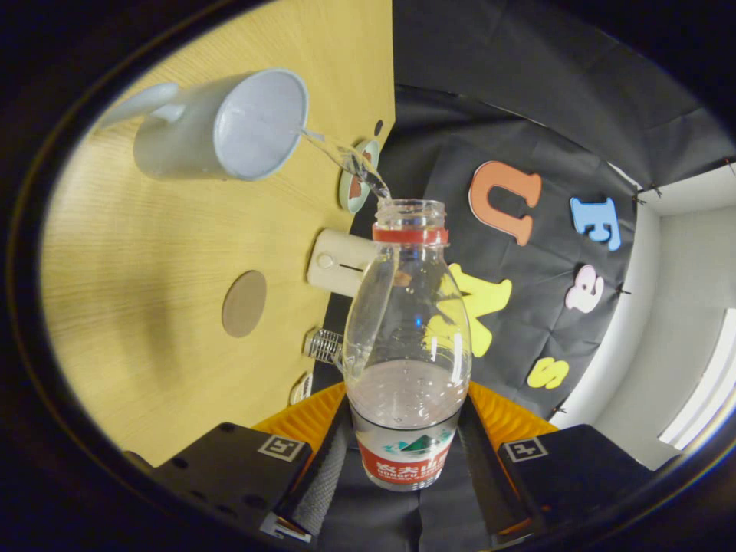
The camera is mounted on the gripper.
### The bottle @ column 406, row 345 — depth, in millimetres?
90

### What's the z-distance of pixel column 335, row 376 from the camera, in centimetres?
92.2

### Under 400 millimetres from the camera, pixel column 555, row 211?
Nope

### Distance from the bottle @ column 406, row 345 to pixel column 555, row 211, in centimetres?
110.2

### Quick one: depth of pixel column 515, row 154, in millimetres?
756

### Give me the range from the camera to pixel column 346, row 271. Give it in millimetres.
481

